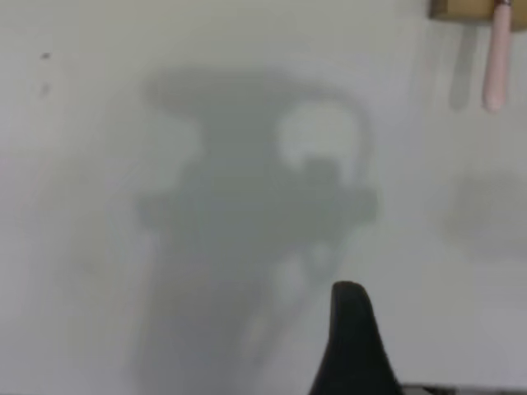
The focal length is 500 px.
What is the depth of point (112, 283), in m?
0.336
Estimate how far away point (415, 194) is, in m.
0.338
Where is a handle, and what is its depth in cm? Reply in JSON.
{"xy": [498, 65], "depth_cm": 29.5}
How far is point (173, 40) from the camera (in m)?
0.319
